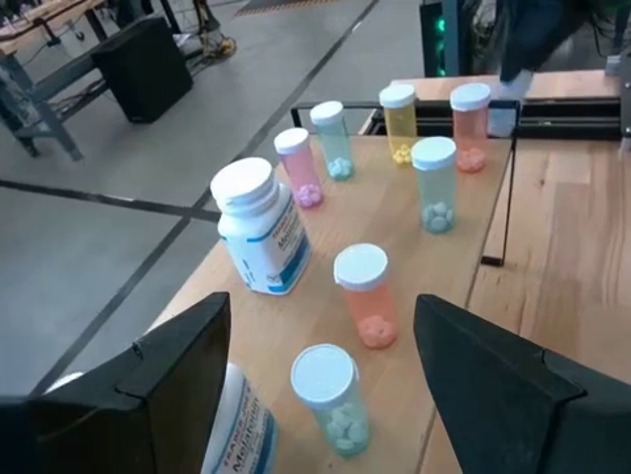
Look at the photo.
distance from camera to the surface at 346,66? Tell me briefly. Looking through the camera, the surface at 346,66 is about 292.9 centimetres away.
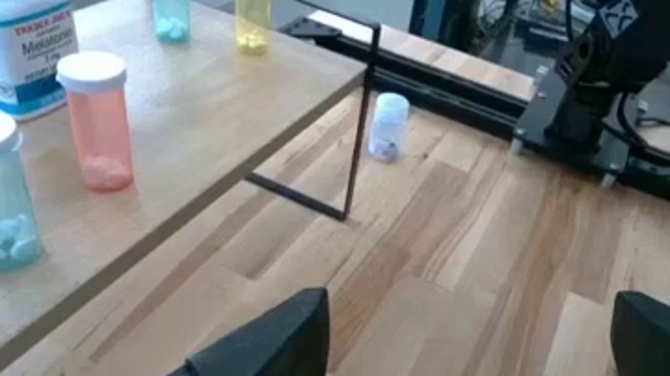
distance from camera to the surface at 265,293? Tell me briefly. Looking through the camera, the surface at 265,293 is about 46.0 centimetres away.
